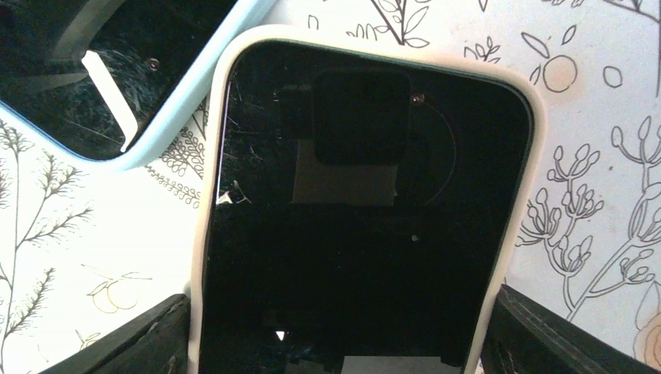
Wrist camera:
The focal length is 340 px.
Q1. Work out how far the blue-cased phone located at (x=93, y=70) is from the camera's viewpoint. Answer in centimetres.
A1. The depth is 7.3 centimetres.

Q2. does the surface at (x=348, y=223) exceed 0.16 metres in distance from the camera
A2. No.

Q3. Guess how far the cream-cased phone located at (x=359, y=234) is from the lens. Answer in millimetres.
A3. The cream-cased phone located at (x=359, y=234) sits about 85 millimetres away.

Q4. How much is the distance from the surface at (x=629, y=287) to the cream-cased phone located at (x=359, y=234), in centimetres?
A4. About 8.4 centimetres, straight-line.

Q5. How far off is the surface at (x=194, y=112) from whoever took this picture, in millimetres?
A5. It's 85 millimetres away.

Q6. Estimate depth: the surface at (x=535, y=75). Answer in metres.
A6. Depth: 0.085 metres.

